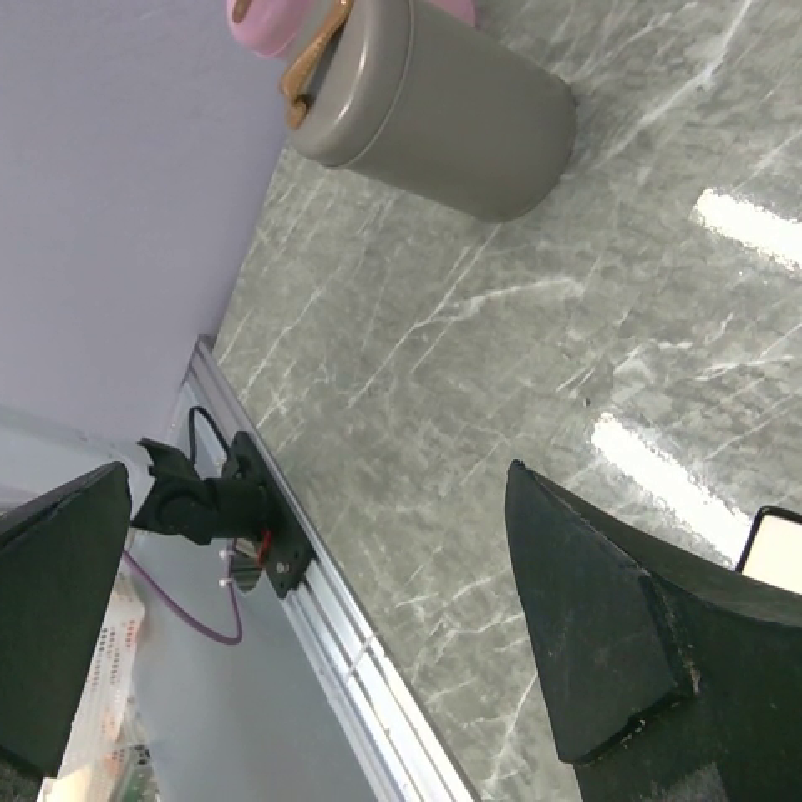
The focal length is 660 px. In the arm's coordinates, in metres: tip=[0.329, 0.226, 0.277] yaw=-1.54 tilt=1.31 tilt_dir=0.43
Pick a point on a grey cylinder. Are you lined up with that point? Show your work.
Grey cylinder: pixel (421, 104)
Where the gripper would land, going straight down: (784, 511)
Gap right in the image: about -0.107 m
Gap up in the image: about 0.219 m
Image right, in the arm's axes = (cos(yaw), sin(yaw)) = (cos(-1.54), sin(-1.54)) = (0.031, -1.000)
Image up, in the arm's axes = (-sin(yaw), cos(yaw)) = (1.000, 0.031)
Move = gap right * image right + gap up * image up = -0.107 * (0.031, -1.000) + 0.219 * (1.000, 0.031) = (0.216, 0.114) m
New position = tip + move = (0.329, 0.226) + (0.216, 0.114) = (0.545, 0.340) m
Length of the move = sqrt(0.216^2 + 0.114^2) = 0.244 m
Lined up (within 0.02 m)? 0.244 >= 0.02, so no
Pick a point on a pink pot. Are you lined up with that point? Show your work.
Pink pot: pixel (274, 37)
Where the gripper would land, going straight down: (784, 511)
Gap right in the image: about -0.228 m
Gap up in the image: about 0.337 m
Image right, in the arm's axes = (cos(yaw), sin(yaw)) = (cos(-1.54), sin(-1.54)) = (0.031, -1.000)
Image up, in the arm's axes = (-sin(yaw), cos(yaw)) = (1.000, 0.031)
Move = gap right * image right + gap up * image up = -0.228 * (0.031, -1.000) + 0.337 * (1.000, 0.031) = (0.330, 0.238) m
New position = tip + move = (0.329, 0.226) + (0.330, 0.238) = (0.659, 0.464) m
Length of the move = sqrt(0.330^2 + 0.238^2) = 0.407 m
Lined up (within 0.02 m)? 0.407 >= 0.02, so no
